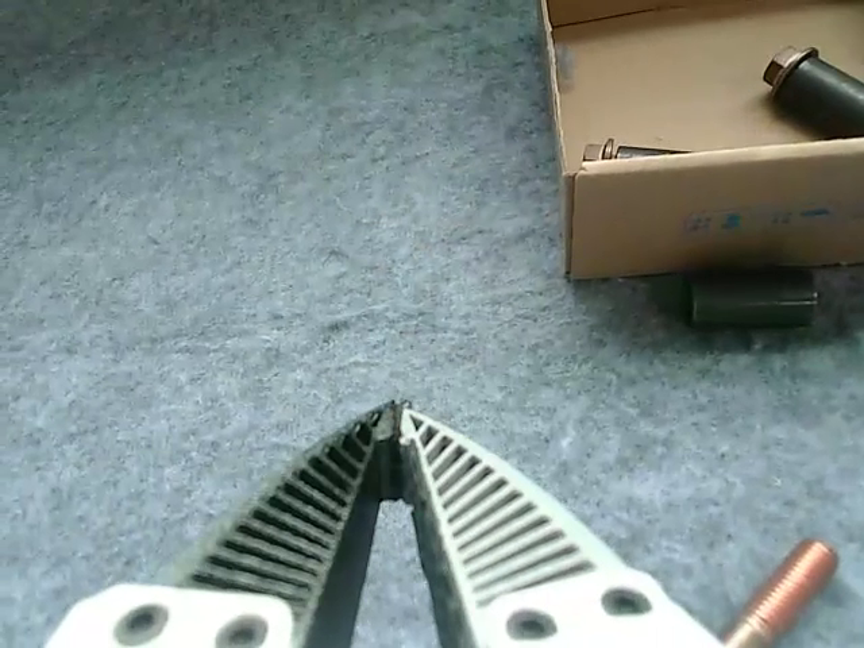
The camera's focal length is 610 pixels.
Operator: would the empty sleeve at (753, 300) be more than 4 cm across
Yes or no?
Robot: No
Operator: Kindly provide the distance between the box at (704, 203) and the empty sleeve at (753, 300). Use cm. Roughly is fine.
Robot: 3 cm
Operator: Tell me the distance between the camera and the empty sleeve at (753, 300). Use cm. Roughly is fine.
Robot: 18 cm
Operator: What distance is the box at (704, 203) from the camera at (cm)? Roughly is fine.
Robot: 18 cm
